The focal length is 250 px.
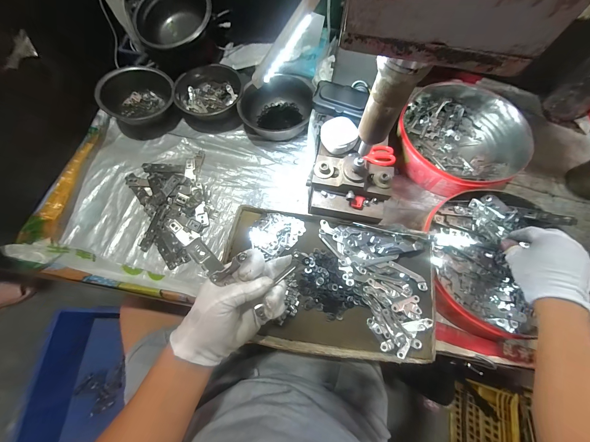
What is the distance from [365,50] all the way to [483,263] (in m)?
0.443

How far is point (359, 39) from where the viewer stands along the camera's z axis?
5.83 inches

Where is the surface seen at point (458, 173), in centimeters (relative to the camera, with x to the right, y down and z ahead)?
(33.7, -9.7, 51.3)

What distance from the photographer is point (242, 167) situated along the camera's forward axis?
52.0cm

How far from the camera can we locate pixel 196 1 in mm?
532

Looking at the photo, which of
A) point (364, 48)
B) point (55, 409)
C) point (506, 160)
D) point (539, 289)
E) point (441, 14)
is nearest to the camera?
point (441, 14)

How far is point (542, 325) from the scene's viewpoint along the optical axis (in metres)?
0.310

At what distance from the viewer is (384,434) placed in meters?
0.425

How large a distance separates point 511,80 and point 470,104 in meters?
0.252

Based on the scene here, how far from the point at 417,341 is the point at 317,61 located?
0.548 metres

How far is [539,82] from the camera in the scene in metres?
0.647

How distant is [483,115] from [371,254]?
459 mm

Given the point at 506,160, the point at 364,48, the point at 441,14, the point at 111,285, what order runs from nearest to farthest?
the point at 441,14 → the point at 364,48 → the point at 111,285 → the point at 506,160

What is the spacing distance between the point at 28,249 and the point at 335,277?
52.5 cm

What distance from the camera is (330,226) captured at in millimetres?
402

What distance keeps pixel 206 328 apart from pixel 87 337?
3.434ft

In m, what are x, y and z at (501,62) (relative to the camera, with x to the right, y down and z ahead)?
(0.119, -0.092, 0.143)

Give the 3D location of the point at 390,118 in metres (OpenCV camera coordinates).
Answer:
(0.093, -0.101, 0.243)

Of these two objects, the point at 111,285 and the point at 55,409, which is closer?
the point at 111,285

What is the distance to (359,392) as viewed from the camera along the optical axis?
419mm

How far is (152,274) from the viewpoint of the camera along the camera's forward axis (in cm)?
42.6

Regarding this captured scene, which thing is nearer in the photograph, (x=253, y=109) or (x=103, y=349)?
(x=253, y=109)

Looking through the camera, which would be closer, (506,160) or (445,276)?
(445,276)
